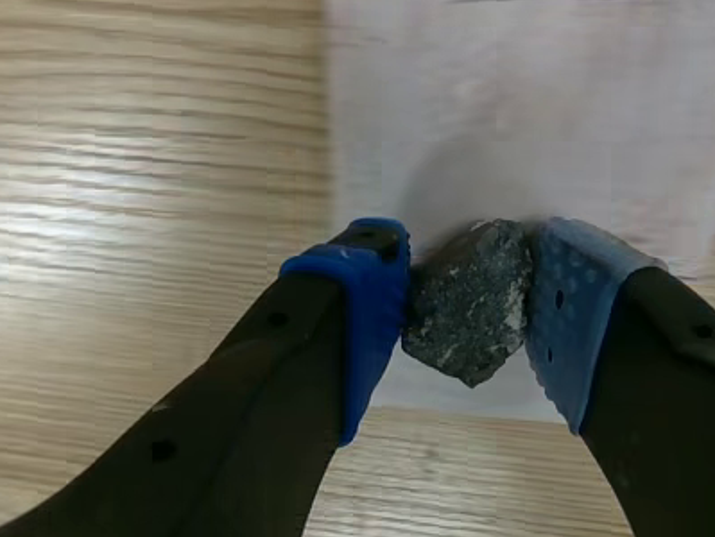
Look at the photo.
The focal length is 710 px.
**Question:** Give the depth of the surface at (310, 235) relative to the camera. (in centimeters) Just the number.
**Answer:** 13.4

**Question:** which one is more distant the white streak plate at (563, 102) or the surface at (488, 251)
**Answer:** surface at (488, 251)

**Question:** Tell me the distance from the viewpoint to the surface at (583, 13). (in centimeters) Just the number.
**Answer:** 9.4

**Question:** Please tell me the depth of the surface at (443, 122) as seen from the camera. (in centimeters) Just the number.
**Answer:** 10.5

